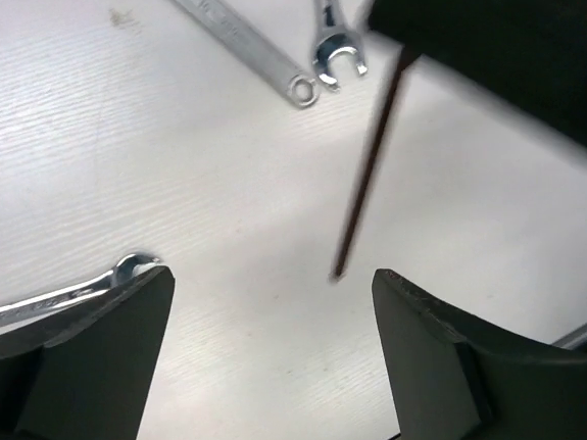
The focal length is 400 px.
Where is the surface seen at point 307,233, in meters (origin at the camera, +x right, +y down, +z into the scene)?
(0.012, 0.012, 0.349)

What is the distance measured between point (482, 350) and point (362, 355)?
0.33 m

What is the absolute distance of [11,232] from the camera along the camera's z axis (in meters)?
0.28

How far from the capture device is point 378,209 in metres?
0.37

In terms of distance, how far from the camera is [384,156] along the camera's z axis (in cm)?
36.3

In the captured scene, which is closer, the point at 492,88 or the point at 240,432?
the point at 492,88

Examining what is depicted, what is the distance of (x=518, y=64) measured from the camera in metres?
0.11

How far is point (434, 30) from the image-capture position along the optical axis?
0.357ft

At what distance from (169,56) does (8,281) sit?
7.98 inches

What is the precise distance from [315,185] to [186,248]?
12.1cm

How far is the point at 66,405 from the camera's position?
0.08 meters

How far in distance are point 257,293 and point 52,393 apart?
269 millimetres

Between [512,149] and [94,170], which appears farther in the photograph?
[512,149]

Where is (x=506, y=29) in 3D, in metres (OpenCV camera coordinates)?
(0.055, -0.049, 0.103)

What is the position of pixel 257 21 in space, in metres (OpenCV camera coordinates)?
(-0.028, -0.156, 0.316)

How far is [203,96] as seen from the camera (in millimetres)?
310

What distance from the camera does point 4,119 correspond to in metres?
0.27

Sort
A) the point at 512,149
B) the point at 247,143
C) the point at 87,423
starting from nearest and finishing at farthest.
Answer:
the point at 87,423, the point at 247,143, the point at 512,149

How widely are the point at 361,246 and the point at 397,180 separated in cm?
6.9

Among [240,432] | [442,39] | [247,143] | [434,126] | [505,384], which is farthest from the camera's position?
[434,126]

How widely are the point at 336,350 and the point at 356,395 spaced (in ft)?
0.18

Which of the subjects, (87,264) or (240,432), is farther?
(240,432)

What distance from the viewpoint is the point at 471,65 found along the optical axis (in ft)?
0.36
